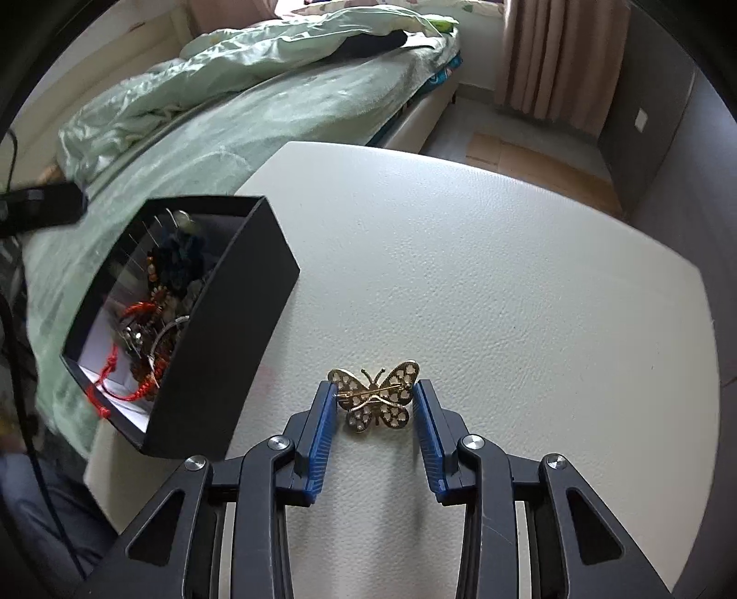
Q1. The point at <500, 423> is how far from the camera?
a. 20.7 cm
b. 67.5 cm
c. 37.4 cm
d. 11.5 cm
A1. d.

Q2. Distance from camera: which is greater, the point at <541, 457> or the point at <615, 331>?
a. the point at <541, 457>
b. the point at <615, 331>
A2. b.

Q3. Let me know the depth of the point at <315, 320>.
a. 24.7 cm
b. 14.8 cm
c. 8.8 cm
A3. b.

Q4. Guess how far the point at <584, 343> is from the lens.
a. 7.1 cm
b. 12.5 cm
A4. b.

Q5. What depth does the camera see the point at <215, 214> at?
a. 18.4 cm
b. 12.7 cm
A5. b.

Q6. Range to the point at <576, 293>?
a. 3.6 cm
b. 1.8 cm
c. 13.9 cm
d. 7.1 cm
A6. c.

